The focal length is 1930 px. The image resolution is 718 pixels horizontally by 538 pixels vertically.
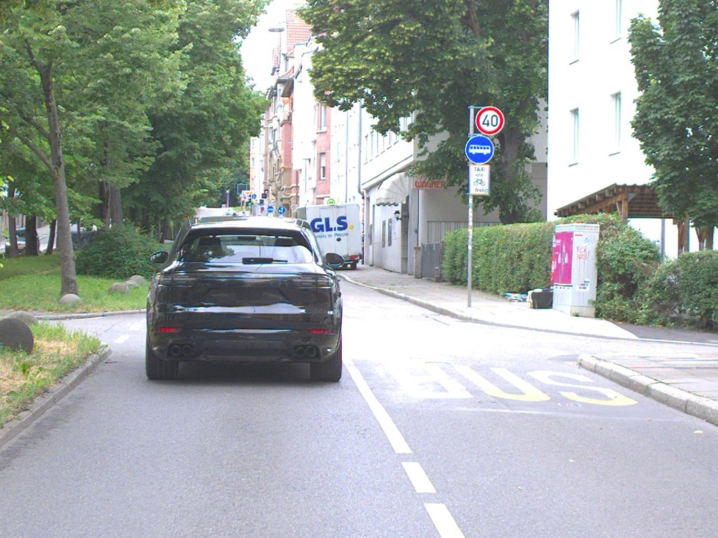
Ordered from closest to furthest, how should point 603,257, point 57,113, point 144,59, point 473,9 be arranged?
1. point 144,59
2. point 603,257
3. point 57,113
4. point 473,9

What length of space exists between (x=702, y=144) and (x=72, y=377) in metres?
21.0

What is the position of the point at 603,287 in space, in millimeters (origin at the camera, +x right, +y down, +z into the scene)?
(4746, 365, 37591)

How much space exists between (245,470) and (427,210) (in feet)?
192

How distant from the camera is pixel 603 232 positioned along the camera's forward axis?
123ft

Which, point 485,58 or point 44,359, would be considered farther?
point 485,58

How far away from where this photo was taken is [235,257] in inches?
720

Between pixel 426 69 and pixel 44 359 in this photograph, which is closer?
pixel 44 359

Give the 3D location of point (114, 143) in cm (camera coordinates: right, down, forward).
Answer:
(-627, -320, 4923)

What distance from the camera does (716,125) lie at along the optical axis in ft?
120

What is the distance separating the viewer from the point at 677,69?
121ft

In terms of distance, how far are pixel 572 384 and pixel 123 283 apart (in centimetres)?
2328

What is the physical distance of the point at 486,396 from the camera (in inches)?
734

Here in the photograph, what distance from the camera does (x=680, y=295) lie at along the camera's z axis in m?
36.3

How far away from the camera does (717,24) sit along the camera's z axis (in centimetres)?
3654

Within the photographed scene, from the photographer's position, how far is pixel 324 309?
59.9ft

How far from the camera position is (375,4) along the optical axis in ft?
201

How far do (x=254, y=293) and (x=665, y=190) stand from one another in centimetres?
2288

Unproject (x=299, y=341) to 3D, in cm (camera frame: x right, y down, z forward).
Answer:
(-56, 68, 1831)

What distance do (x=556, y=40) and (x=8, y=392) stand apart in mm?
50191

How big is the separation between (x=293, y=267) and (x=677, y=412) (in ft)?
12.6

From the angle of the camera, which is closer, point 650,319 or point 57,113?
point 650,319

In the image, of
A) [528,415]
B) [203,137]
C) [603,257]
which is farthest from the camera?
[203,137]
